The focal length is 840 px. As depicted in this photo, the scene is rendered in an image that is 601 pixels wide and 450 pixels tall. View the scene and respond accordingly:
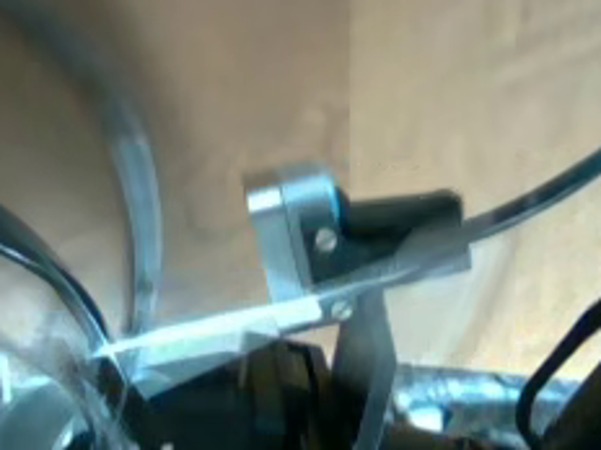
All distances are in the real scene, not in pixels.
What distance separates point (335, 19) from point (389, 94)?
0.107 metres

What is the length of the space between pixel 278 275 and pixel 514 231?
718 millimetres

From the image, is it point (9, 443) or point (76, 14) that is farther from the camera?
point (76, 14)

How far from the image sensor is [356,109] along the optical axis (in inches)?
35.44

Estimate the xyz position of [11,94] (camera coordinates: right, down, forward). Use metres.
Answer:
(-0.120, -0.054, 0.340)

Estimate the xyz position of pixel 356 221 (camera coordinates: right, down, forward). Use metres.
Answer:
(0.013, -0.001, 0.213)

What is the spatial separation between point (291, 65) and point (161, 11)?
0.793 ft

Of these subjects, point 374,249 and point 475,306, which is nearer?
point 374,249

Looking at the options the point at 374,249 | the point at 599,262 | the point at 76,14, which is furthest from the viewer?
the point at 599,262

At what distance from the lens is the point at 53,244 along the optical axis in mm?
378

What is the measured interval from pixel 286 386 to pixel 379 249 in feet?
0.155

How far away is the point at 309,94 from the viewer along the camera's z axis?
75.6cm

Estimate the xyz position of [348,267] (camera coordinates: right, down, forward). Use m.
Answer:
(0.011, 0.011, 0.214)

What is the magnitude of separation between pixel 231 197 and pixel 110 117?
0.182 meters

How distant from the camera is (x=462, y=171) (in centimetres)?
89.3

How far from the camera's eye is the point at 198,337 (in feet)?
0.818

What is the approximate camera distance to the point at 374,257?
215mm

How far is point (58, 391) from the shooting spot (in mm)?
229

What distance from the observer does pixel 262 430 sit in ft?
0.695

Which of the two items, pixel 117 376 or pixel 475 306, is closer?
pixel 117 376

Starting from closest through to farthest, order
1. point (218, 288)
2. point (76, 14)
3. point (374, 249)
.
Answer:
point (374, 249) < point (76, 14) < point (218, 288)

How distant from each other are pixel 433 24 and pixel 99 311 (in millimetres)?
546

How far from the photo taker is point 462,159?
0.890m
